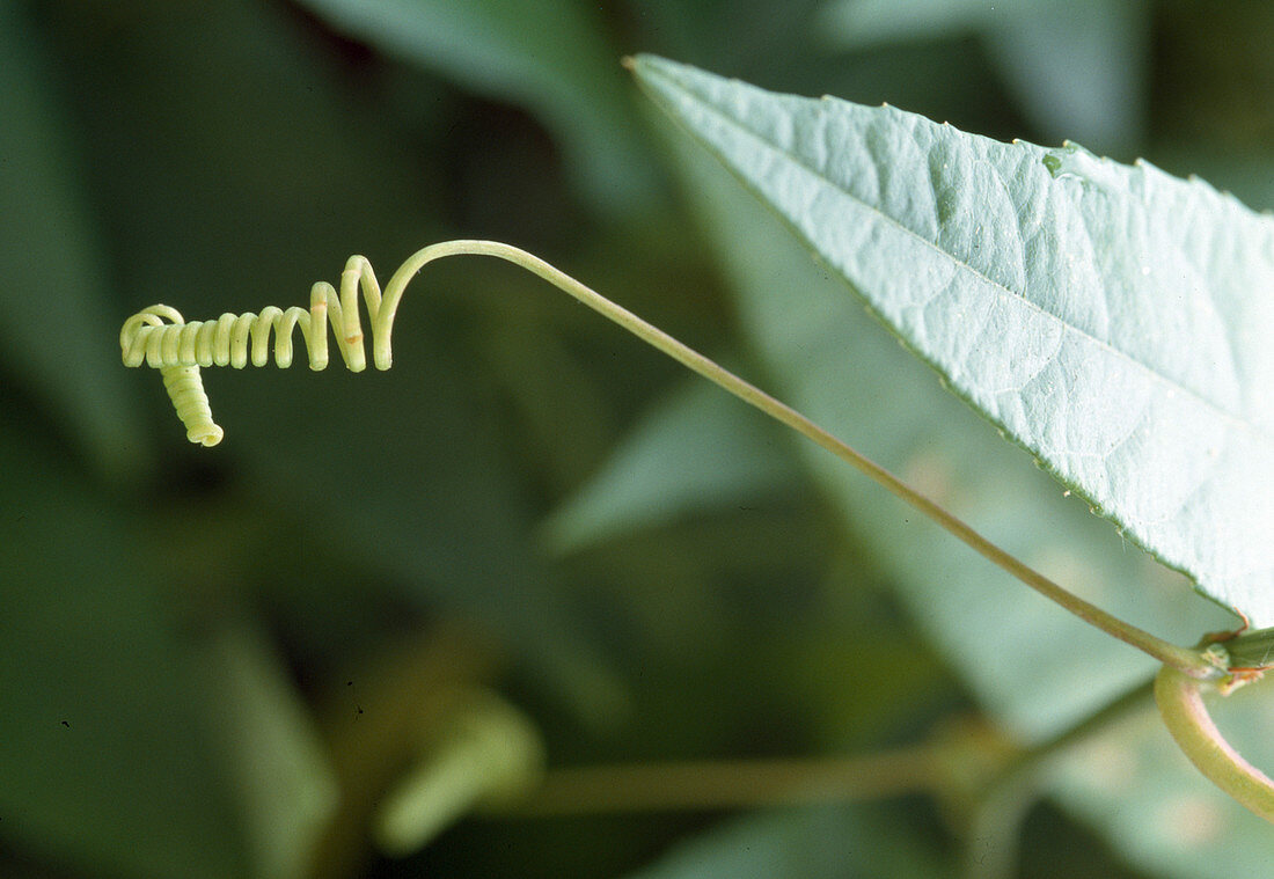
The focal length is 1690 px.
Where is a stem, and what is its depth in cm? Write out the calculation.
Position in the image: (802, 425)
Edges: (425, 247), (1215, 674)
Span in pixels = √((1215 - 425)² + (674 - 247)²) = 898 px
Physical span ≈ 6.5 cm
Distance from the camera = focal length · physical span / span in pixels = 1690 · 6.5 / 898 = 12.2 cm
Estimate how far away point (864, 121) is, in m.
0.116
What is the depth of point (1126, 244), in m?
0.121
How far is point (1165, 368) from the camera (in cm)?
12.2
